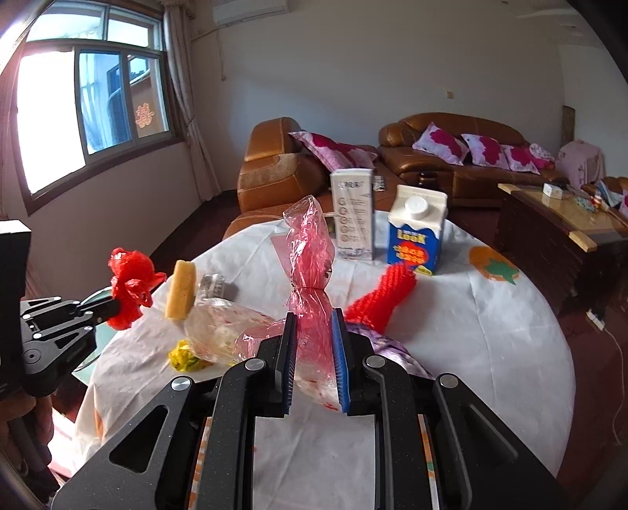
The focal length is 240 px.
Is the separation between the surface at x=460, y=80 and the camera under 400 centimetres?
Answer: Yep.
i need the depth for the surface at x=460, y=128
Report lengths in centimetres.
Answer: Looks like 193.9 centimetres.
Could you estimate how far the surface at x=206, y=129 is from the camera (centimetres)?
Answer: The depth is 226.2 centimetres.
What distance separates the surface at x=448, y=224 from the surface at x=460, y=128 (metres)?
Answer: Straight line: 2.439 metres.
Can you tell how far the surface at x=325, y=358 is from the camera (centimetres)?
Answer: Looks like 12.5 centimetres.
